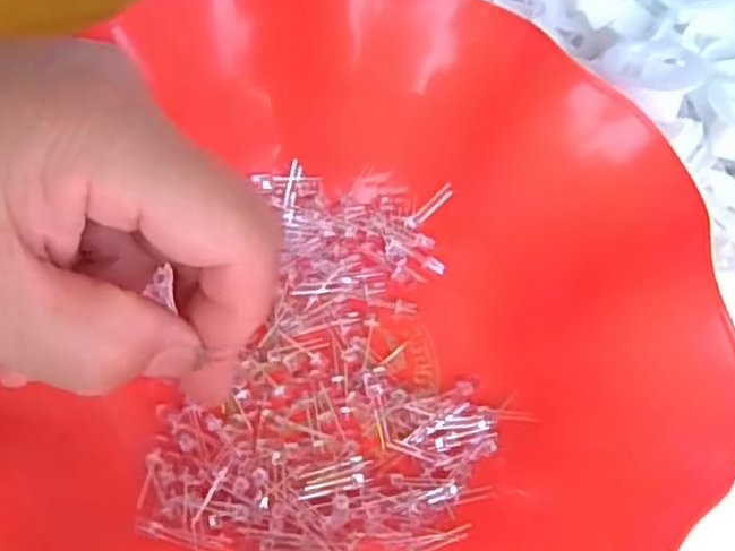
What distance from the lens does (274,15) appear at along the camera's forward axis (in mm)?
278

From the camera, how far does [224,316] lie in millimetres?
187

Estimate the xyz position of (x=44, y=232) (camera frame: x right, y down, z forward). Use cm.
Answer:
(-6.6, -0.9, 16.9)

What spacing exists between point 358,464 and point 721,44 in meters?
0.195

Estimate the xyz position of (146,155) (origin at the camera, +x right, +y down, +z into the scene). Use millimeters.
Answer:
(-45, -24, 166)

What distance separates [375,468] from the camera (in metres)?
0.268

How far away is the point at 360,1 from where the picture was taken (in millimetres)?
272

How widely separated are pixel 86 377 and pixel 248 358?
10.6 cm

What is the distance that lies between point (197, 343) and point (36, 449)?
82 millimetres

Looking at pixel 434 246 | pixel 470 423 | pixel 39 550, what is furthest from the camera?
pixel 434 246

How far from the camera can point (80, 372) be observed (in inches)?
6.78

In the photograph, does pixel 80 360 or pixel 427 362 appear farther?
pixel 427 362

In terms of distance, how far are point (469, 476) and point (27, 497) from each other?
5.30 inches

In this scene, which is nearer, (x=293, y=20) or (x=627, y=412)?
(x=627, y=412)

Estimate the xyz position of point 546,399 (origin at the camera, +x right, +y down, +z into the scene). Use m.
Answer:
(0.060, 0.042, 0.268)

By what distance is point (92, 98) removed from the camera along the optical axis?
0.163 metres

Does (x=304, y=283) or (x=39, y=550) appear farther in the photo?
(x=304, y=283)

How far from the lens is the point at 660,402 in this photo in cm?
22.9

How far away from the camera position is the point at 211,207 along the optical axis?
17.1 centimetres

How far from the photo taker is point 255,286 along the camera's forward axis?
18.0 centimetres

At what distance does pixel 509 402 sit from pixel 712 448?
78 mm

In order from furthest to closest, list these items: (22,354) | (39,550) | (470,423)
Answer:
(470,423) > (39,550) > (22,354)

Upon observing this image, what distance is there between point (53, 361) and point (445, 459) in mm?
139
